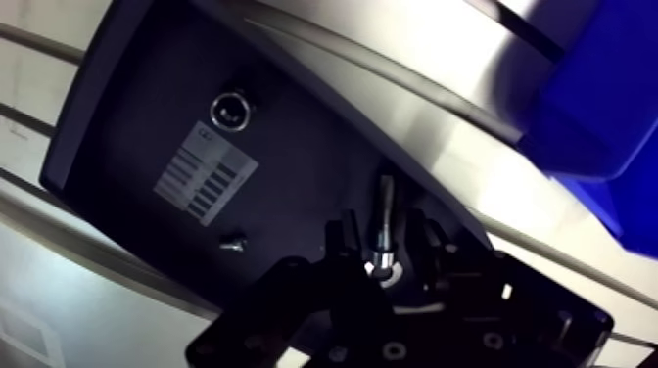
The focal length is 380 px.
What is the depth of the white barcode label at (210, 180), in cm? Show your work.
Actual size ≈ 3.6 cm
Opposite edges: (175, 155), (232, 196)
Apparent size = √((232 − 175)² + (196 − 155)²) = 70 px
Distance from the camera = focal length × actual size / apparent size = 380 × 3.6 / 70 = 19.5 cm
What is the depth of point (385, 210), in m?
0.178
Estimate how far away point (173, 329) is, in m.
0.236
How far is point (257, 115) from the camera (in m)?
0.167
